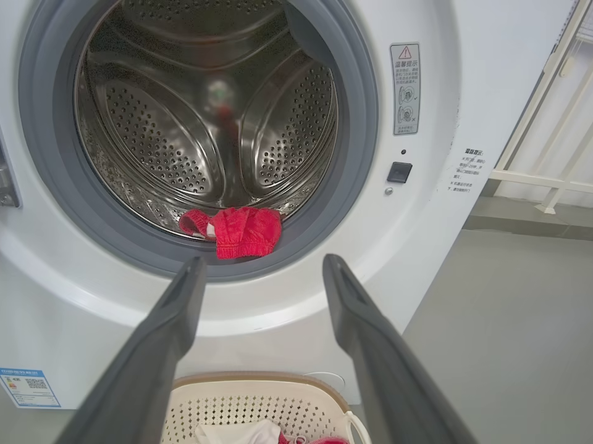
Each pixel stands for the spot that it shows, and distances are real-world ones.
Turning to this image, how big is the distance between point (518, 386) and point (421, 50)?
0.809 m

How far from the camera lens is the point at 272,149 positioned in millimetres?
674

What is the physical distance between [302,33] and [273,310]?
332mm

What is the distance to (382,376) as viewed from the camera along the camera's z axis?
65 mm

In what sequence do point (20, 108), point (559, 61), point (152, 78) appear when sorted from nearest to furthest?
point (20, 108), point (152, 78), point (559, 61)

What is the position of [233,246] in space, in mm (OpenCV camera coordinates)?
(-74, 30, 343)

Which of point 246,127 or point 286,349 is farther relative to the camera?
point 246,127

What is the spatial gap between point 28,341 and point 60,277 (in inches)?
4.81

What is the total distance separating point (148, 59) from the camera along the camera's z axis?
55.6 centimetres

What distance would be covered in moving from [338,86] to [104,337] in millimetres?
422

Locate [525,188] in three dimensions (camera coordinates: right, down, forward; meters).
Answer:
(1.104, -0.161, 1.542)

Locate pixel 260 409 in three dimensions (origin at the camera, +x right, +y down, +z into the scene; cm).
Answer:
(-6.0, 31.7, 48.0)

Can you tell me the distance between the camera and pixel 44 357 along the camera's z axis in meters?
0.370

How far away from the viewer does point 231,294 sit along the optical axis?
0.394 metres

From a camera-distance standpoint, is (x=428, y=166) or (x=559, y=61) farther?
(x=559, y=61)

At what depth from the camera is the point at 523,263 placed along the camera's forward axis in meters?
1.279

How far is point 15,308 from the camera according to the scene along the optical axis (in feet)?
1.051

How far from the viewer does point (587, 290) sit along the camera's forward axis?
117.6 cm

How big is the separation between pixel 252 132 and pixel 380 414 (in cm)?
64.0

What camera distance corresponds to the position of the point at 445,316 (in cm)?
89.6

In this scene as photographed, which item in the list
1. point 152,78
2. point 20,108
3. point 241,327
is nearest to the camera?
point 20,108

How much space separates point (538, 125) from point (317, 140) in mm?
1294

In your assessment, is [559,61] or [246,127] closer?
[246,127]
